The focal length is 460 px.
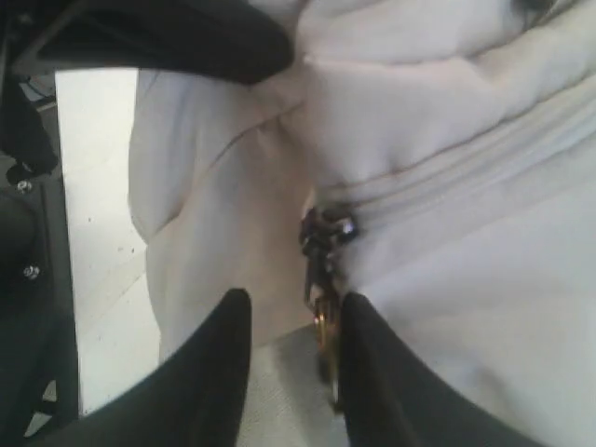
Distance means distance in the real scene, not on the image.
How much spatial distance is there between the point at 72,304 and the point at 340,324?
0.872 ft

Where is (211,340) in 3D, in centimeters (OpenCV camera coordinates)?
(-1.7, 2.6, 8.9)

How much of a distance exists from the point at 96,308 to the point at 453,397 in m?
0.289

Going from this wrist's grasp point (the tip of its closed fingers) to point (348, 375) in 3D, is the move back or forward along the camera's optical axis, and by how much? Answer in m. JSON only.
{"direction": "back", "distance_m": 0.020}

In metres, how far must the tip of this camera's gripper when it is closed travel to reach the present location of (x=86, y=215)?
0.276

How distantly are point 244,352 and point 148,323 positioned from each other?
216mm

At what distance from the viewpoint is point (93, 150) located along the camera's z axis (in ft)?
1.220

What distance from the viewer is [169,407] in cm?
6.7

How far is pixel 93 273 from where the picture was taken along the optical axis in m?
0.323

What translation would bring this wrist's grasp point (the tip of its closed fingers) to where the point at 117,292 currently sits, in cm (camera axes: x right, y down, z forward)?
(-12.1, 2.9, 19.3)

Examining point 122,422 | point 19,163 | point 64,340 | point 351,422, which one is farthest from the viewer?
point 19,163

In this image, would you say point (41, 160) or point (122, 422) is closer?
point (122, 422)

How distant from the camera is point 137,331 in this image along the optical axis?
11.76 inches

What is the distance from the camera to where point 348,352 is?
10.1cm

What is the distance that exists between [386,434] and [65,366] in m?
0.290

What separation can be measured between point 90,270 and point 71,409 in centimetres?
8.9

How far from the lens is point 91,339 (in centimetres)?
30.2

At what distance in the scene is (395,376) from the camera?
79 mm

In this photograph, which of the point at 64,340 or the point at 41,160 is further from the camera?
the point at 41,160

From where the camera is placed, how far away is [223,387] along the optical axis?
8.1 cm

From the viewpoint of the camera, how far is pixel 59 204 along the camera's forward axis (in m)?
0.351

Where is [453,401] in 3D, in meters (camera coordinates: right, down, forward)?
(0.025, 0.031, 0.073)

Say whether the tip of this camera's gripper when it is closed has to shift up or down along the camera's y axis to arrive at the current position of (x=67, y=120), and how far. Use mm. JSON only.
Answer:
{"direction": "up", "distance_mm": 102}

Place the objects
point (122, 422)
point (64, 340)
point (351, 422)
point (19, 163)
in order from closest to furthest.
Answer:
point (122, 422) → point (351, 422) → point (64, 340) → point (19, 163)

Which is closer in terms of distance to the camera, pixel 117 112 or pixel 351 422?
pixel 351 422

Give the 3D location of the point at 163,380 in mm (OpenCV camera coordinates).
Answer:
(-22, 29, 75)

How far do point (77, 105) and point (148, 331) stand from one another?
8.46 inches
